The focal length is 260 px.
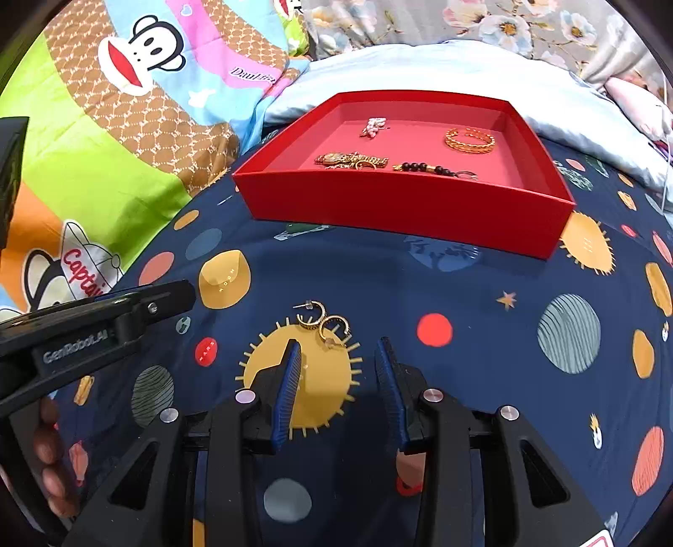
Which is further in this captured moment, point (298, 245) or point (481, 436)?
point (298, 245)

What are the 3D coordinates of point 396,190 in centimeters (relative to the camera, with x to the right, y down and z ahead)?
(3.4, -5.5, 14.5)

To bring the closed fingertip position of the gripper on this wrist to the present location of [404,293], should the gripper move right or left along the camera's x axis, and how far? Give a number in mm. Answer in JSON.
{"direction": "right", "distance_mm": 37}

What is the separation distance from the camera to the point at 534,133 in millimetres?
152

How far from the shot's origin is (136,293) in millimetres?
91

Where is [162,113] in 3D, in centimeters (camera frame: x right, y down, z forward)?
(-28.1, -27.2, 27.9)

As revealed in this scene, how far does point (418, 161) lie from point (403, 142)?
0.167ft

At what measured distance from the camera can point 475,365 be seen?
0.377ft

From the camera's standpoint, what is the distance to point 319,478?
0.319ft

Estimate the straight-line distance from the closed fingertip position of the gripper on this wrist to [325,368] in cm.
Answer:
1.1

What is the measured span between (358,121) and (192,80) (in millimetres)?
356

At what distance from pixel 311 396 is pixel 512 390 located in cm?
10.4

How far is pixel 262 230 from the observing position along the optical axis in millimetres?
208

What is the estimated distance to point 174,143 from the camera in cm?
29.5

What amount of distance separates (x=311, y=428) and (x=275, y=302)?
0.082 metres

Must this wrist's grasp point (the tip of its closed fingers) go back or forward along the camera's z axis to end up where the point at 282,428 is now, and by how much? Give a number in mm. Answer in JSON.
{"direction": "back", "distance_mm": 58}

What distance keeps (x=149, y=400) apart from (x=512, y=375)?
0.224m

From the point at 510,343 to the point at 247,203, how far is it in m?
0.215

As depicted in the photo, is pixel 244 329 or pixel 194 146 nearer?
pixel 244 329

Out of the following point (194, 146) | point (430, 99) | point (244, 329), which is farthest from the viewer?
point (194, 146)

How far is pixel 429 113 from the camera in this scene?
27.9cm

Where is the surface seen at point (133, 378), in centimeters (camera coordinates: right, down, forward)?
(-15.7, 7.3, 14.4)

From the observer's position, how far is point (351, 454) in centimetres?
10.3

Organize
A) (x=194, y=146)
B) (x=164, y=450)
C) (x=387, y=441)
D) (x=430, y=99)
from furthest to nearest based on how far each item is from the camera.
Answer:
1. (x=194, y=146)
2. (x=430, y=99)
3. (x=387, y=441)
4. (x=164, y=450)

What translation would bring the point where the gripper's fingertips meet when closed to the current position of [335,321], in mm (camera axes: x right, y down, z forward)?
(-3, -15, 18)

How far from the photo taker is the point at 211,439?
0.055 metres

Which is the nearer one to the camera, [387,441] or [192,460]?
[192,460]
